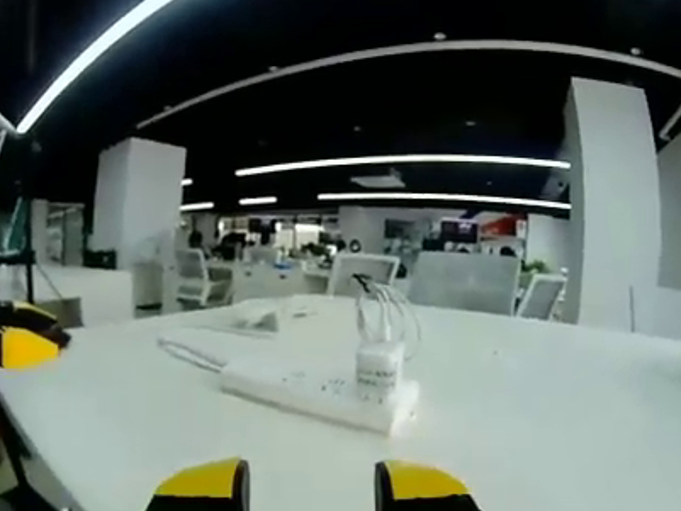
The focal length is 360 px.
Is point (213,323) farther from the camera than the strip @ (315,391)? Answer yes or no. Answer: Yes.
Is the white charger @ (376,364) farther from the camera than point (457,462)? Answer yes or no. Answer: Yes.
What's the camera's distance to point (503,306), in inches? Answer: It's 49.3 inches away.
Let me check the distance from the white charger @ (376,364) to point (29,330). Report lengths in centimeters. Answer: Straight line: 33.9 centimeters.
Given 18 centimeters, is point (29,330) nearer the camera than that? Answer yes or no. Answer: No.
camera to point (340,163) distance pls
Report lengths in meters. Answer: Roughly 4.681 meters from the viewpoint.
